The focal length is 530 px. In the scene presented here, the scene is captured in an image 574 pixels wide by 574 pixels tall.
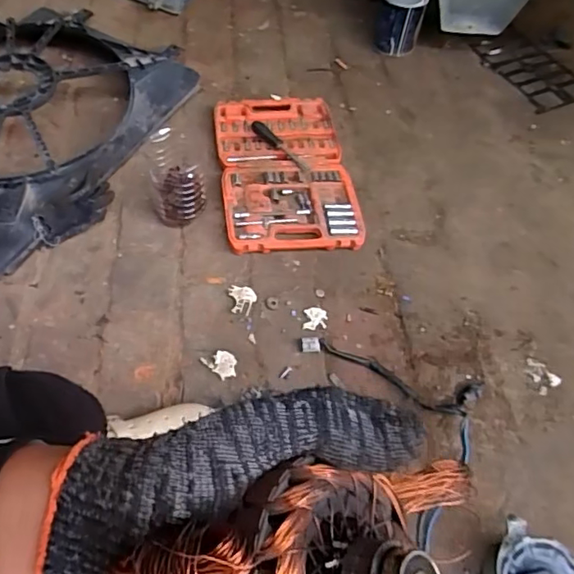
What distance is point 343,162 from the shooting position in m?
1.081

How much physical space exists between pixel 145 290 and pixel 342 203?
15.65 inches

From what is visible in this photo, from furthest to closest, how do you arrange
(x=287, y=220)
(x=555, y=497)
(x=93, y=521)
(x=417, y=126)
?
(x=417, y=126) → (x=287, y=220) → (x=555, y=497) → (x=93, y=521)

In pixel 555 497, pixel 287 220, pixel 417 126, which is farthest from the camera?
pixel 417 126

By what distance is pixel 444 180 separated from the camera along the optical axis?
1.076 m

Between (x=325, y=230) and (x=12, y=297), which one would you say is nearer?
(x=12, y=297)

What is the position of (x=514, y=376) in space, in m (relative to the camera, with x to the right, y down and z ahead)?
(0.347, 0.134, 0.892)

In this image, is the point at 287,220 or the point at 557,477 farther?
the point at 287,220

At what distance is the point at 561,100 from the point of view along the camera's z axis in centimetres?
124.9

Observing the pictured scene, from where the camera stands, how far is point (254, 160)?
1.021 meters

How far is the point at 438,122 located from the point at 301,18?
1.535 ft

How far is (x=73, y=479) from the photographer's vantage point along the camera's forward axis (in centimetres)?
19.0

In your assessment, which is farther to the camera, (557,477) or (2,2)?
(2,2)

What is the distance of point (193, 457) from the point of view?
0.608ft

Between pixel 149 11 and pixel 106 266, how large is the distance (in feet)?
2.473

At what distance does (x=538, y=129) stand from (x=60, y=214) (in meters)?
1.011

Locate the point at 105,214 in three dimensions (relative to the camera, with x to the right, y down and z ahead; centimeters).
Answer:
(-33.8, -13.6, 93.8)

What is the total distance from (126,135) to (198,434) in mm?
916

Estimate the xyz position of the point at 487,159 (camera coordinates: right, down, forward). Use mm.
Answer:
(410, -270, 1132)

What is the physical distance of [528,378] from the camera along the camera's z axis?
89.3 cm

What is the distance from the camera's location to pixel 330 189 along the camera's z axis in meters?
1.011

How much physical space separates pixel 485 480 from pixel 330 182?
54.5cm

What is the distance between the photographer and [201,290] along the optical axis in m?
0.895
